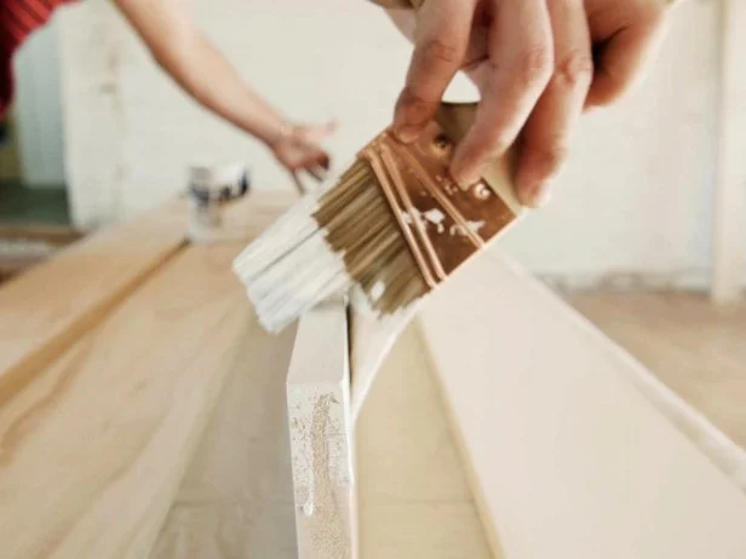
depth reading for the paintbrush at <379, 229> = 47 cm
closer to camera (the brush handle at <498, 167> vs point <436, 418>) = the brush handle at <498, 167>
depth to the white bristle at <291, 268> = 48 cm
